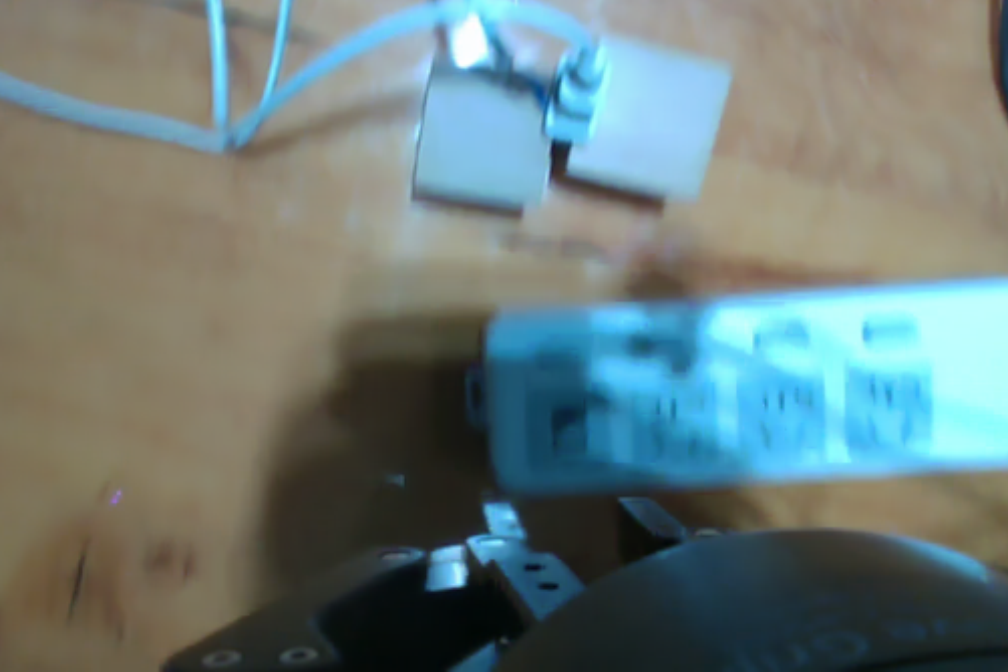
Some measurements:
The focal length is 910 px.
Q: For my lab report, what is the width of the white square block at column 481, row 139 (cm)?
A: 4.9
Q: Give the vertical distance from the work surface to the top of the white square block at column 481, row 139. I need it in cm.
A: 5.1
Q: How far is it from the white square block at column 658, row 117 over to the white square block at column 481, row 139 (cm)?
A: 6.6
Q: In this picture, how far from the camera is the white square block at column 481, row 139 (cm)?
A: 33.7
